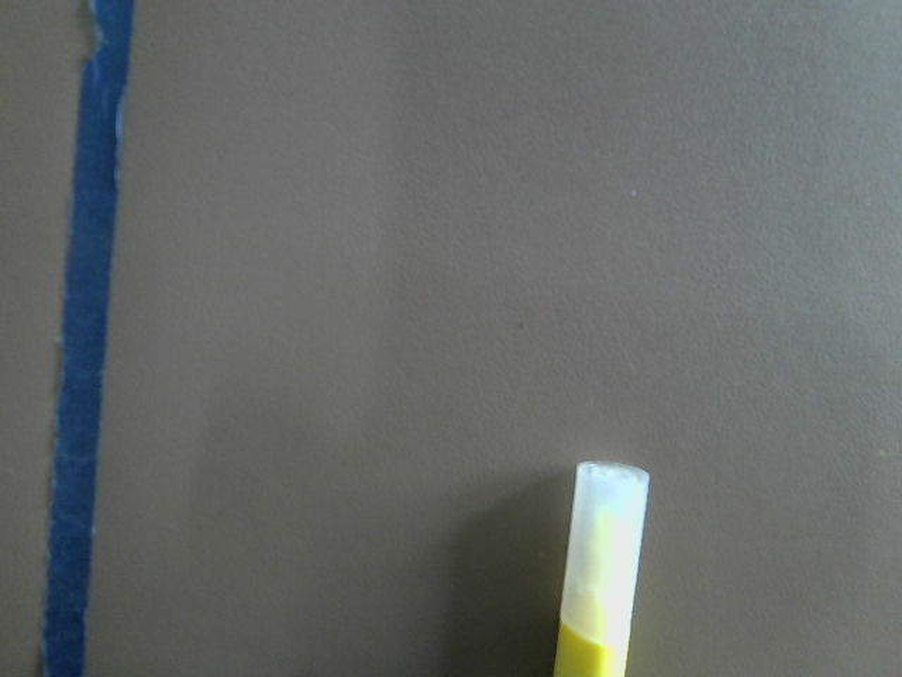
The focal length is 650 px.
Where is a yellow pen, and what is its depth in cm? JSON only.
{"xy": [602, 593], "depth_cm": 13.9}
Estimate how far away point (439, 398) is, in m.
0.147
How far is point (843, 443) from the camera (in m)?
0.150
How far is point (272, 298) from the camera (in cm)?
14.4
